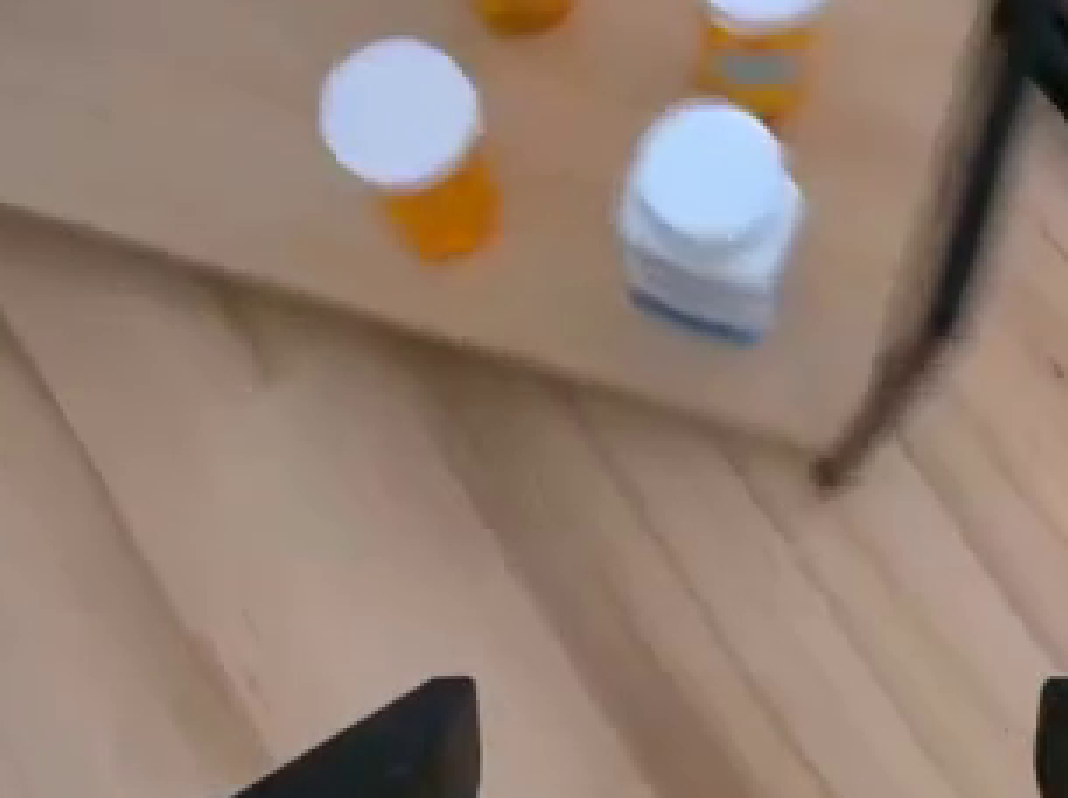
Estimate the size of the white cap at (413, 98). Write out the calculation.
Real size ≈ 4.4 cm
Opposite edges: (345, 167), (452, 60)
Size in pixels = √((452 − 345)² + (167 − 60)²) = 151 px
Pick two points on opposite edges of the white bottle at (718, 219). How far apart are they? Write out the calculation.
Real size ≈ 4.9 cm
Opposite edges: (624, 195), (793, 239)
Size in pixels = √((793 − 624)² + (239 − 195)²) = 175 px
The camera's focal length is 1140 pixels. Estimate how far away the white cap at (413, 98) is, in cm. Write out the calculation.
Depth = focal length × real size ÷ size in pixels = 1140 × 4.4 ÷ 151 = 33.2 cm
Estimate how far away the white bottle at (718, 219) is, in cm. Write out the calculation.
Depth = focal length × real size ÷ size in pixels = 1140 × 4.9 ÷ 175 = 31.9 cm
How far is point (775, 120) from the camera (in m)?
0.395
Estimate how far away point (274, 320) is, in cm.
43.4
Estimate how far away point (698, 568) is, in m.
0.416
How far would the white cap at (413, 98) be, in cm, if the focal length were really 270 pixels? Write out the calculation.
Depth = focal length × real size ÷ size in pixels = 270 × 4.4 ÷ 151 = 7.9 cm
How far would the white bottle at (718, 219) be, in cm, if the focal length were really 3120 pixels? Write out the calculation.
Depth = focal length × real size ÷ size in pixels = 3120 × 4.9 ÷ 175 = 87.4 cm
